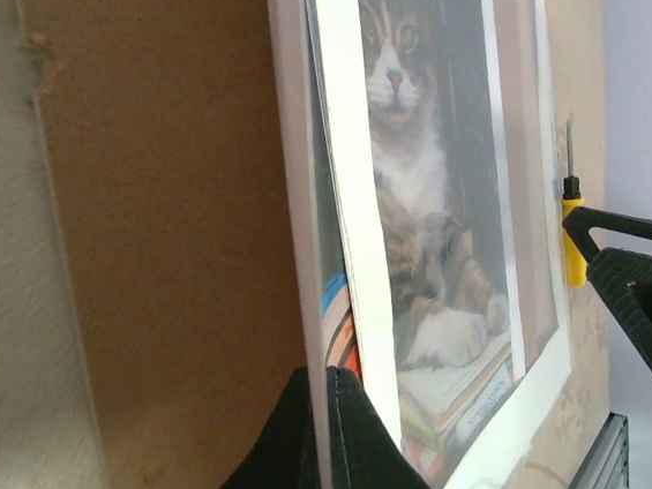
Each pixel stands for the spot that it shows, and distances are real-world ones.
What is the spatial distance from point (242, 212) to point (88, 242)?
45mm

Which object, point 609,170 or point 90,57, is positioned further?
point 609,170

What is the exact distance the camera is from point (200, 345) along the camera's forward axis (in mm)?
125

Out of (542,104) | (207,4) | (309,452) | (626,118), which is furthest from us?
(626,118)

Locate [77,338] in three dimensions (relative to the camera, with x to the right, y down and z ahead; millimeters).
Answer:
(-56, 21, 101)

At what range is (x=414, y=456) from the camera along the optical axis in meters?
0.209

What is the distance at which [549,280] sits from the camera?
370mm

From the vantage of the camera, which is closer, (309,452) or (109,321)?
(309,452)

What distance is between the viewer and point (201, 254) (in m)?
0.124

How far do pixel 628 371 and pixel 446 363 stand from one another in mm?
527

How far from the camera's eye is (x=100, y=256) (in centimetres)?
10.4

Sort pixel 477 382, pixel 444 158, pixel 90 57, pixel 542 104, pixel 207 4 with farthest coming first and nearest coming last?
pixel 542 104 > pixel 477 382 > pixel 444 158 > pixel 207 4 > pixel 90 57

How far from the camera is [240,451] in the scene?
0.446 ft

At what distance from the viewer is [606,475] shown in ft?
1.819

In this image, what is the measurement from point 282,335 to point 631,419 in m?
0.686

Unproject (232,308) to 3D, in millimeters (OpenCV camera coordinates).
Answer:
(-27, 19, 132)

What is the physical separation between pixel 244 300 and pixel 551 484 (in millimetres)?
383

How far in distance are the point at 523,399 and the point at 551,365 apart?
69 mm

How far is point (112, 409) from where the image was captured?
10.7 centimetres

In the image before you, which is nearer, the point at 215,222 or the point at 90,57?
the point at 90,57

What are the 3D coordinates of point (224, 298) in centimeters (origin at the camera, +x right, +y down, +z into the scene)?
(-2.9, 1.5, 13.0)

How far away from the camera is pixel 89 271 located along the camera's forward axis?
0.102 metres

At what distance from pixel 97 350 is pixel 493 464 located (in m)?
0.264
